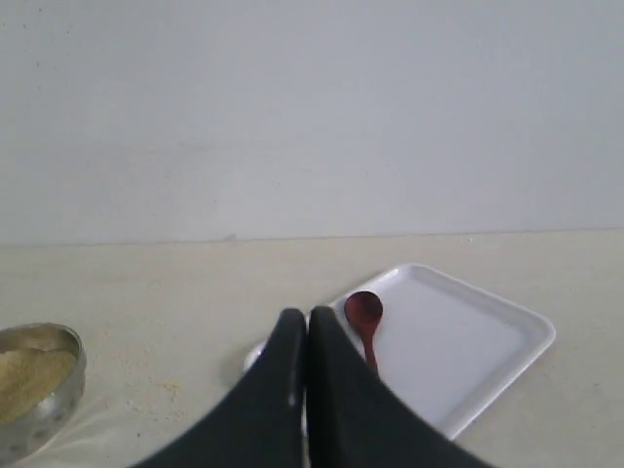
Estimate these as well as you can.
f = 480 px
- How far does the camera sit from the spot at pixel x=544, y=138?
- 606 mm
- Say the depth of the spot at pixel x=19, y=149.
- 697 mm
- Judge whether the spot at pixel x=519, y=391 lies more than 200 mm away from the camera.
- Yes
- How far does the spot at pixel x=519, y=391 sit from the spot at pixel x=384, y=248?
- 281 mm
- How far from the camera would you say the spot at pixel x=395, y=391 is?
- 427 mm
